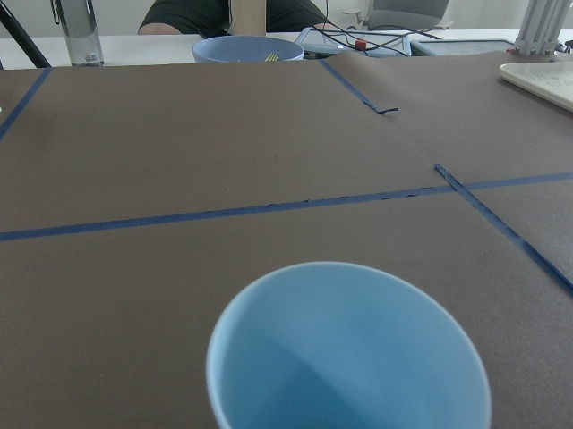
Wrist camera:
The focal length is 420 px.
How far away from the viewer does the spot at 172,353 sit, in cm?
21.4 cm.
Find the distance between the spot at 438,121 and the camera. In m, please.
0.476 m.
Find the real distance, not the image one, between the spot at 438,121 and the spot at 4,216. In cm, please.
43.0 cm.
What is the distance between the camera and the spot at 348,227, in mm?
306 mm.
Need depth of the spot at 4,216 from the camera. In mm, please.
303 mm.
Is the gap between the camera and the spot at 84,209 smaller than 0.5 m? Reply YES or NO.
YES.
